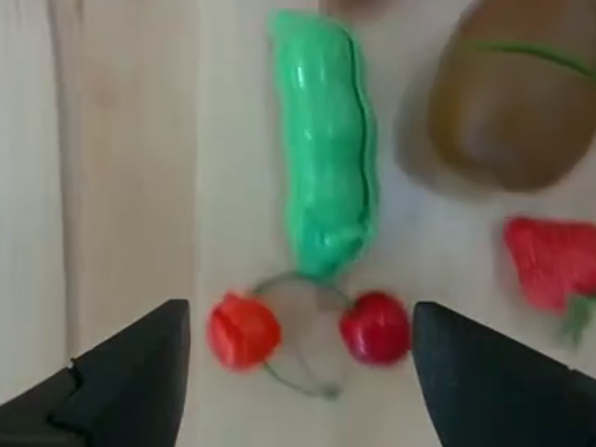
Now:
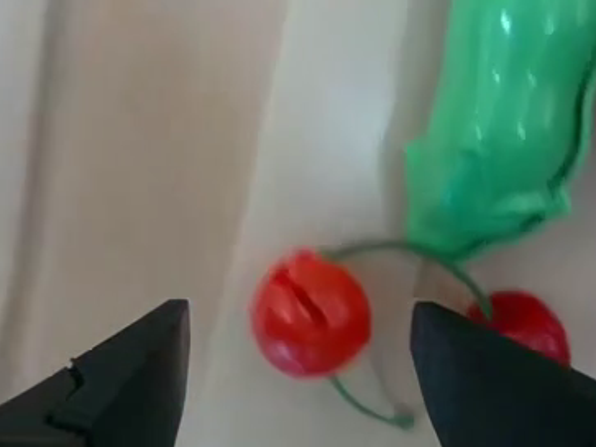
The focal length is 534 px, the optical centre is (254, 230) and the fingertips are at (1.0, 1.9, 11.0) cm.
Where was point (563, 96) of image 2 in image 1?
[351, 169]
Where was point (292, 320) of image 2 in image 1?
[226, 337]
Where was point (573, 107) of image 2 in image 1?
[359, 174]
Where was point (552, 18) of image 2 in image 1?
[330, 129]
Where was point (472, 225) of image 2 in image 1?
[320, 256]
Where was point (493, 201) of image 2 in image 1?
[321, 240]
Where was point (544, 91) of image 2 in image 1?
[338, 169]
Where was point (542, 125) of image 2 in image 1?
[342, 188]
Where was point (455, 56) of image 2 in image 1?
[291, 158]
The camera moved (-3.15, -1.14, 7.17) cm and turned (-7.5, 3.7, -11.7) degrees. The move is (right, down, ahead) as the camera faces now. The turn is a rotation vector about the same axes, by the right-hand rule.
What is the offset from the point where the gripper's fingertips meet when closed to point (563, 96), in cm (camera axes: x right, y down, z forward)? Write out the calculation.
Same point in image 1: (351, 169)
Lens distortion: small
Without the rotation = (351, 169) rotated by (7.5, -3.7, 11.7) degrees = (335, 116)
Shift in x = 335 - 563 = -228 px
Pixels from centre = 335 - 254 = 81 px
Depth = (focal length · move right - pixels from centre · move ahead) / shift = (534 · (-3.15) - 81 · 7.17) / (-228) = (-1682.1 - 580.77) / (-228) = -2262.87 / (-228) = 9.9 cm
Right of the camera = (x - centre x) · depth / focal length = (563 - 254) · 9.9 / 534 = 5.7 cm
Down from the camera = (y - centre y) · depth / focal length = (96 - 230) · 9.9 / 534 = -2.5 cm
Offset = (right, down, depth) - fingertips = (5.7, -2.5, 9.9) - (1.0, 1.9, 11.0) = (4.7, -4.4, -1.1) cm
Between the fingers? no
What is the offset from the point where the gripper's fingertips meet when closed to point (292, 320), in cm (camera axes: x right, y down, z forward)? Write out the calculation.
Same point in image 1: (226, 337)
Lens distortion: small
Without the rotation = (226, 337) rotated by (7.5, -3.7, 11.7) degrees = (178, 255)
Shift in x = 178 - 292 = -114 px
Pixels from centre = 178 - 254 = -76 px
Depth = (focal length · move right - pixels from centre · move ahead) / shift = (534 · (-3.15) - (-76) · 7.17) / (-114) = (-1682.1 - (-544.92)) / (-114) = -1137.18 / (-114) = 10.0 cm
Right of the camera = (x - centre x) · depth / focal length = (292 - 254) · 10.0 / 534 = 0.7 cm
Down from the camera = (y - centre y) · depth / focal length = (320 - 230) · 10.0 / 534 = 1.7 cm
Offset = (right, down, depth) - fingertips = (0.7, 1.7, 10.0) - (1.0, 1.9, 11.0) = (-0.3, -0.2, -1.0) cm
Between the fingers? yes
